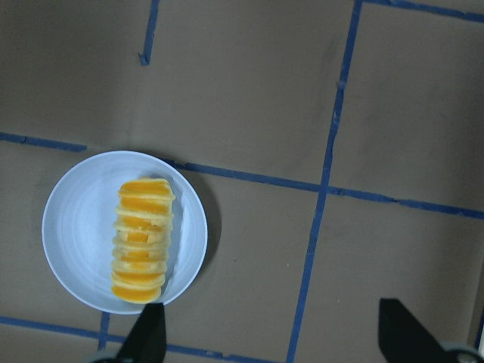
fingertips to the plate seen at x=79, y=213 (mm): 354
